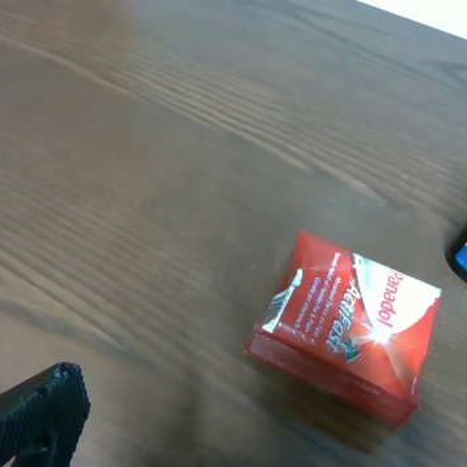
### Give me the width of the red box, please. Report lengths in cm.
7.8 cm

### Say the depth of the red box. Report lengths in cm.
20.4 cm

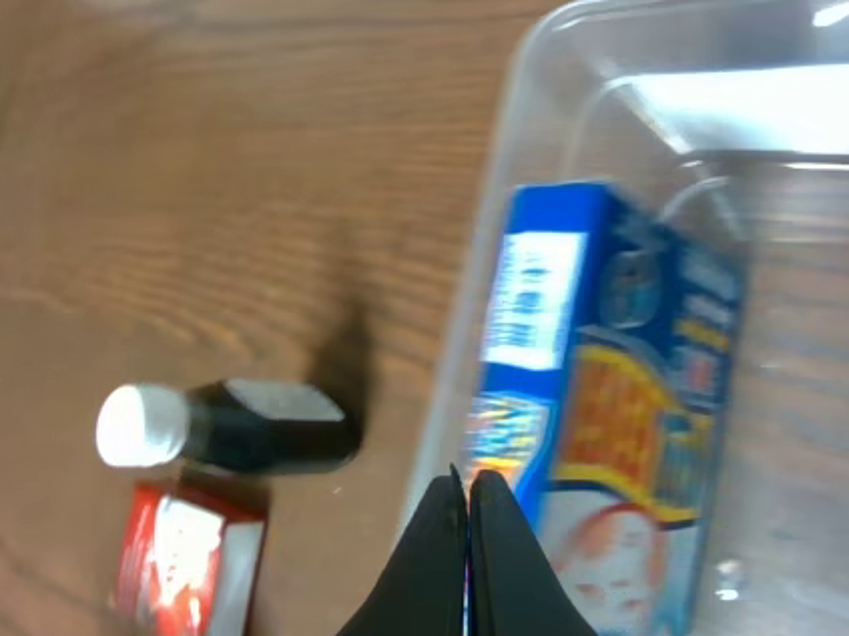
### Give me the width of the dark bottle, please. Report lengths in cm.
3.8 cm

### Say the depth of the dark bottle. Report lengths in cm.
26.8 cm

